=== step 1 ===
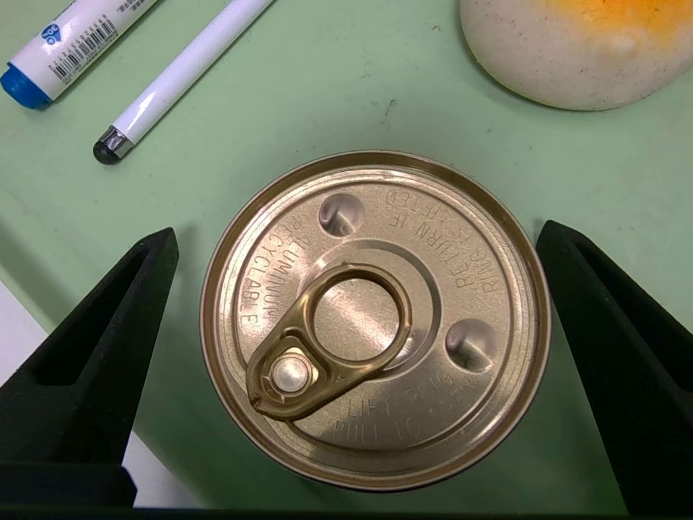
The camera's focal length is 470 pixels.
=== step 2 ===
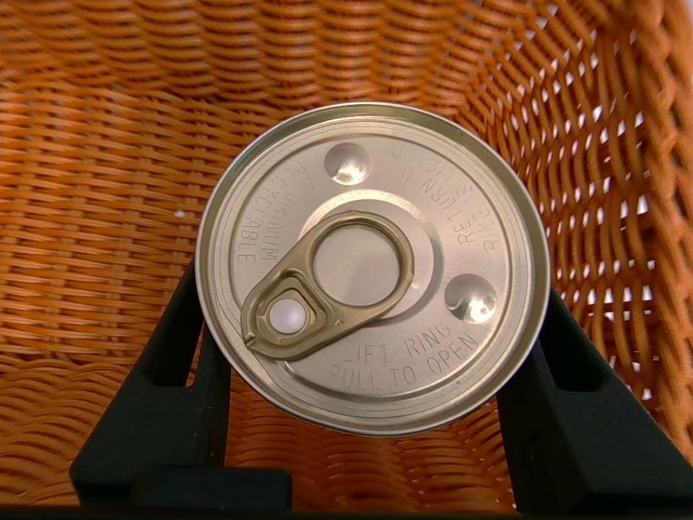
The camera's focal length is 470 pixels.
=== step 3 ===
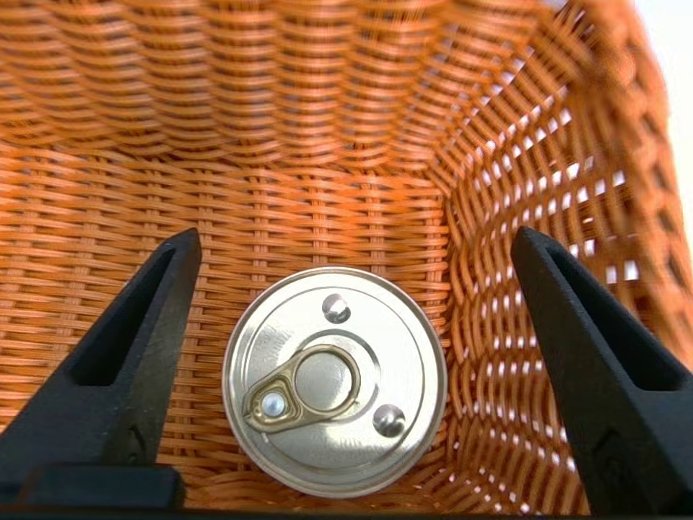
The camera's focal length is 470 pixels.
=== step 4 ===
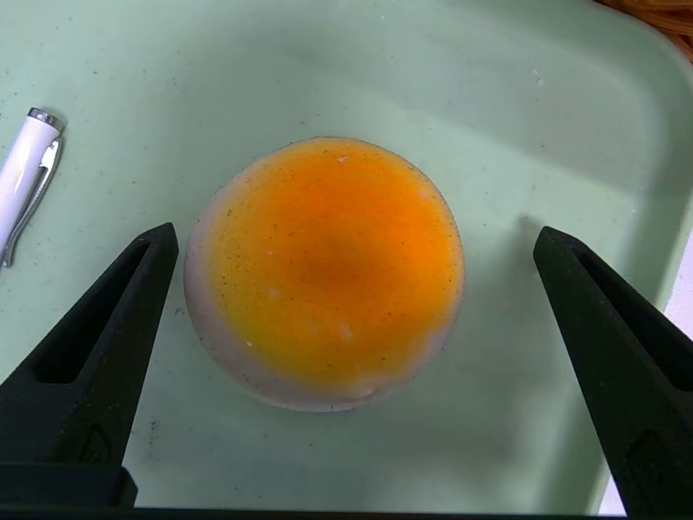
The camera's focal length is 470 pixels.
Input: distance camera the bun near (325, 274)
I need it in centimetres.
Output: 10 centimeters.
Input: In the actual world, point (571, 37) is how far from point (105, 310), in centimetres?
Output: 15 centimeters.
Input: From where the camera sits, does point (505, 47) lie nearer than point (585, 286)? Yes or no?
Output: No.
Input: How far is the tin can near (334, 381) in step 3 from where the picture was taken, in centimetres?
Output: 14 centimeters.
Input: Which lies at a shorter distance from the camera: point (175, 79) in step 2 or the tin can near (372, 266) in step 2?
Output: The tin can near (372, 266) in step 2.
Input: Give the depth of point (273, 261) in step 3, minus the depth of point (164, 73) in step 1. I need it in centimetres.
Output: 5 centimeters.
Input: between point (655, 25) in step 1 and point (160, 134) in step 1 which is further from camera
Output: Point (160, 134) in step 1.
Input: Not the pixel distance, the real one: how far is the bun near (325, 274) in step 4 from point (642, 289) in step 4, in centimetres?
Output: 10 centimeters.
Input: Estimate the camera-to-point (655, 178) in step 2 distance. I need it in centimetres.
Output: 14 centimeters.
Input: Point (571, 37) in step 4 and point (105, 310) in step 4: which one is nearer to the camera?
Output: Point (105, 310) in step 4.
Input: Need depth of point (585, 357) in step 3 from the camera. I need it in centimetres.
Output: 10 centimeters.
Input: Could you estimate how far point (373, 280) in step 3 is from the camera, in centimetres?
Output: 15 centimeters.
